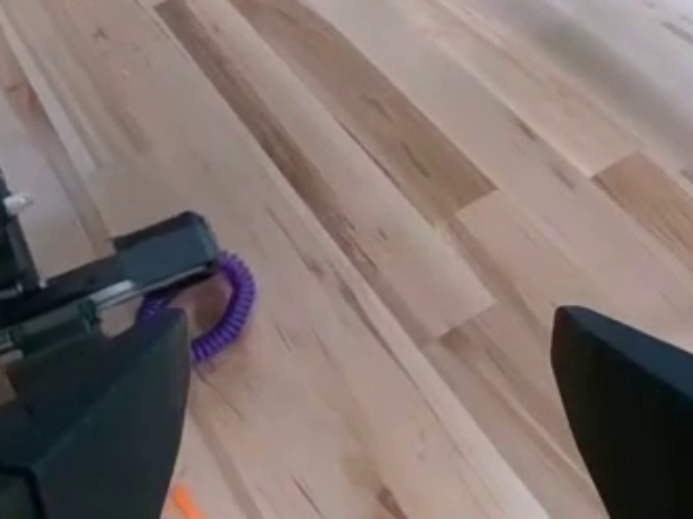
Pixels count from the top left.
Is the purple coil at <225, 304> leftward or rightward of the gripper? Left.
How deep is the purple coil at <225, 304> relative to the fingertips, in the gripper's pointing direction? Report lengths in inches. 6.6 inches.
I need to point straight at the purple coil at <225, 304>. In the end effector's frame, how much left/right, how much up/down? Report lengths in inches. Left by 2.1 inches and down by 3.4 inches.
